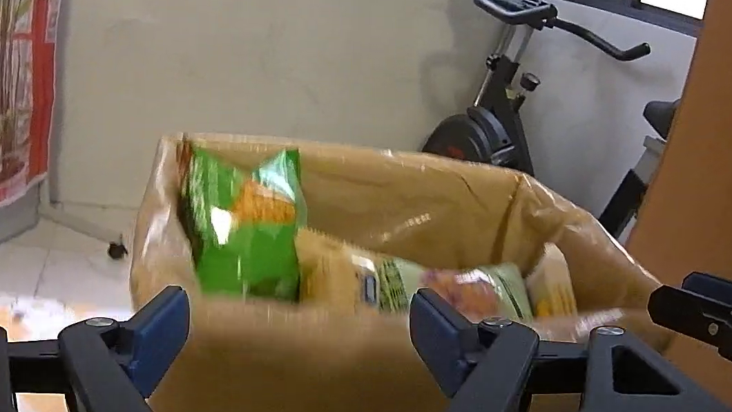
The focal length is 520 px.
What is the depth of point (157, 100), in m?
1.43
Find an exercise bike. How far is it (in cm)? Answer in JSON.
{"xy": [488, 133], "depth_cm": 131.5}
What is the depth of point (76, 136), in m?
1.38
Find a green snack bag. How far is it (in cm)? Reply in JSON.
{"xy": [246, 218], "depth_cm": 27.3}
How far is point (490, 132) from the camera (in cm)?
130.7
